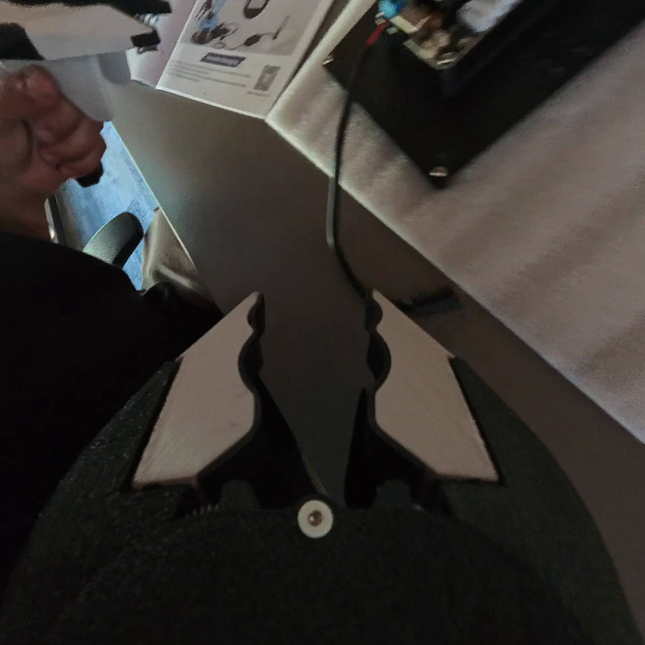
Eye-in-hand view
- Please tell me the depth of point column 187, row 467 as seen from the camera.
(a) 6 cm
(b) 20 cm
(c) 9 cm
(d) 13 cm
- a
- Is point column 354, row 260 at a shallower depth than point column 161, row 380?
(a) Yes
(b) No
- b
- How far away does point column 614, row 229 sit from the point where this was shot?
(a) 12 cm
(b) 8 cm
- a
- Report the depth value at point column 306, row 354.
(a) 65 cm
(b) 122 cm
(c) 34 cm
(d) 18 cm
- d
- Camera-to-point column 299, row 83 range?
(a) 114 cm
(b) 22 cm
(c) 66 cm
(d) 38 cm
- b
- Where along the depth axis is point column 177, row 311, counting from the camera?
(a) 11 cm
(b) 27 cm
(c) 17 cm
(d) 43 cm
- b
